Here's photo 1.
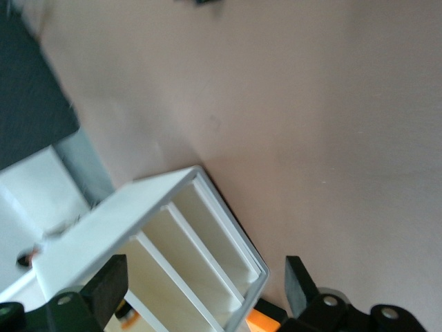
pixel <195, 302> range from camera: 17.5 inches.
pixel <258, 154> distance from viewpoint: 15.1 inches.
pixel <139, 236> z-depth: 15.5 inches.
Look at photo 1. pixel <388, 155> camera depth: 10.6 inches.
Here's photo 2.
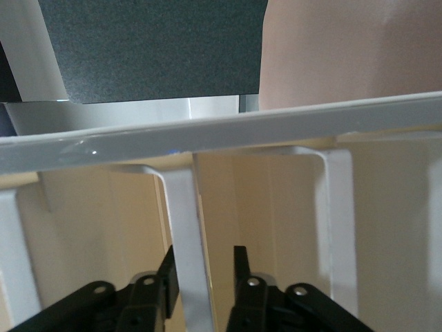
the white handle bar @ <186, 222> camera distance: 4.2 inches.
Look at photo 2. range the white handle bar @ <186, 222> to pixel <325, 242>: 2.6 inches.
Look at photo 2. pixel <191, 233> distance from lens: 4.3 inches.
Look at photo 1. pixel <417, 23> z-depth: 7.9 inches.
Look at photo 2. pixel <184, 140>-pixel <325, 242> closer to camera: Pixel <184, 140>.
